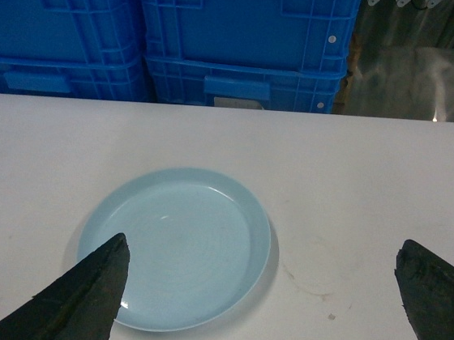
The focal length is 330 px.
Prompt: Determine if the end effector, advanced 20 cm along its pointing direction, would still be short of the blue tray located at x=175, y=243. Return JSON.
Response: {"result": false}

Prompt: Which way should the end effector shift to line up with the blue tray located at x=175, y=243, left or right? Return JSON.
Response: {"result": "left"}

